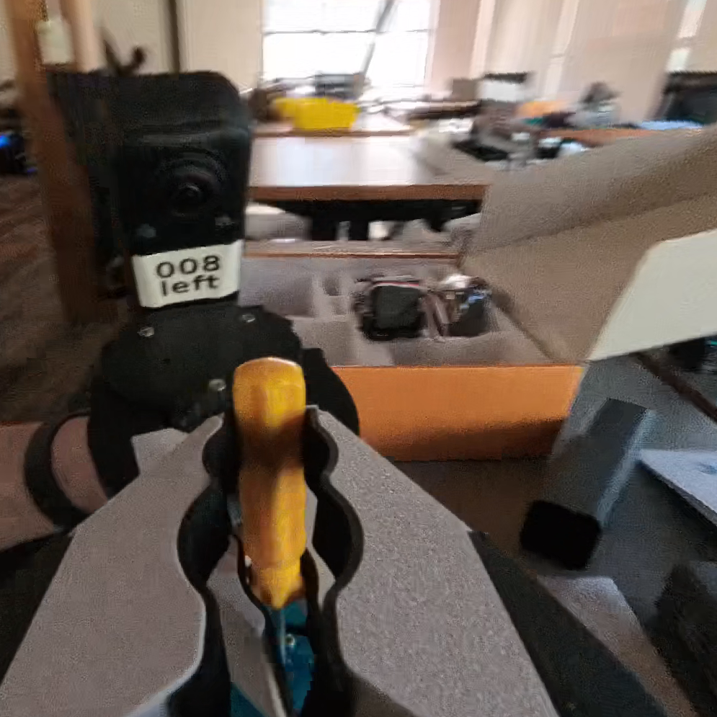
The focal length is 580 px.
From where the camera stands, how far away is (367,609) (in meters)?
0.077

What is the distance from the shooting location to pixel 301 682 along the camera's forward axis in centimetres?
15.4

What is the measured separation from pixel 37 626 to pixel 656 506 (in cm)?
46.6

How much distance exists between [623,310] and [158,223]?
0.365 m

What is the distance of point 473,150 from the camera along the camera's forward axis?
4.562 meters

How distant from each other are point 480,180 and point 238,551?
4.938 feet

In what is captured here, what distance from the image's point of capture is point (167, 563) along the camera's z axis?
0.081m

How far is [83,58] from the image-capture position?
92.93 inches

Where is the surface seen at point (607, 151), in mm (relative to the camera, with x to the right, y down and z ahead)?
(263, -215, 742)

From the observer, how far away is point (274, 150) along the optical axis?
7.170ft

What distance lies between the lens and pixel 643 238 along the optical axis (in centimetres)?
69.8

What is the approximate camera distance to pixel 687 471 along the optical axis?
0.484 m

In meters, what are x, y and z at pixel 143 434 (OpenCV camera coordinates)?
(-0.073, 0.026, 0.184)

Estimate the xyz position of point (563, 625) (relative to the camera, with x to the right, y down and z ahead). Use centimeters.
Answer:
(2.7, 3.6, 7.7)

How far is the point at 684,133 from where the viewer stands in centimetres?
75.0
